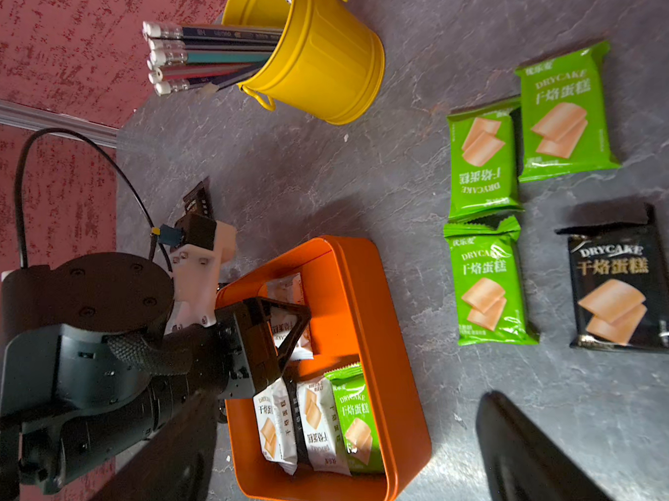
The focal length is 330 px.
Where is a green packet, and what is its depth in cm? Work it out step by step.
Pixel: (562, 88)
Opposite edges: (559, 57), (569, 173)
Size in pixels = sqrt((569 - 559)**2 + (173 - 57)**2) = 116 px
Real size ~ 6.9 cm
Distance = focal length * real size / size in pixels = 330 * 6.9 / 116 = 19.6 cm
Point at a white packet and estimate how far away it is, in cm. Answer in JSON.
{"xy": [317, 400], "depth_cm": 30.9}
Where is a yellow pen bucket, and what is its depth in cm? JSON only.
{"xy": [324, 70], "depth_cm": 26.8}
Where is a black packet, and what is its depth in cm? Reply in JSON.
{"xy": [614, 250], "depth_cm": 18.5}
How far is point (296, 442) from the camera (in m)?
0.326
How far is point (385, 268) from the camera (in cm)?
29.9
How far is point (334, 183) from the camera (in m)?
0.345
